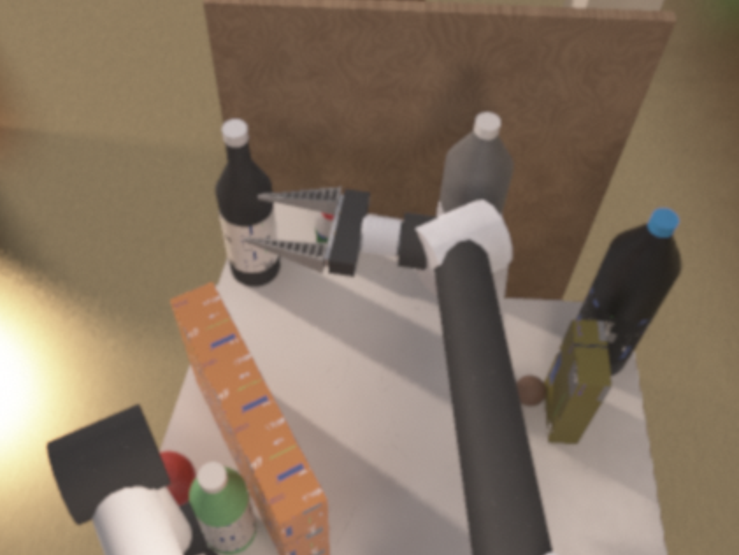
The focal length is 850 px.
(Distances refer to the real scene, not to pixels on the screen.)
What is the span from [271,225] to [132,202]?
3.542 ft

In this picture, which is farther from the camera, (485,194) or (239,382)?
(485,194)

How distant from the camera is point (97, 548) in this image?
1.660 metres

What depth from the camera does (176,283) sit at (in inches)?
78.77

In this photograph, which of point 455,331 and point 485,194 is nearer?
point 455,331

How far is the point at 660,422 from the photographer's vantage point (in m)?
1.841

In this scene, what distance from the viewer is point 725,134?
2.310 meters

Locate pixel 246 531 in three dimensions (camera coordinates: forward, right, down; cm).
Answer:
(100.5, -14.6, 30.1)

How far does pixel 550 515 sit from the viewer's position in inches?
42.69

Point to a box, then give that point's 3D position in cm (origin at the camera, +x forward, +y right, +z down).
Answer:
[576, 382], at (99.7, 24.2, 12.2)

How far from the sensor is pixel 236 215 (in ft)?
3.642

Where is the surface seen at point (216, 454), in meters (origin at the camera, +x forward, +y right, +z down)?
(1.114, -0.201, 0.232)

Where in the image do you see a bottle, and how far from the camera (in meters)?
[223,508], 0.926 meters

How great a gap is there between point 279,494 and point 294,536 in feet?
0.220

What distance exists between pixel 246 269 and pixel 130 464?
0.730 meters

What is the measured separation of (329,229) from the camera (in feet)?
4.018

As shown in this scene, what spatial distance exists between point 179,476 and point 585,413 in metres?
0.504

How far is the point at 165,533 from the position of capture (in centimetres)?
50.9
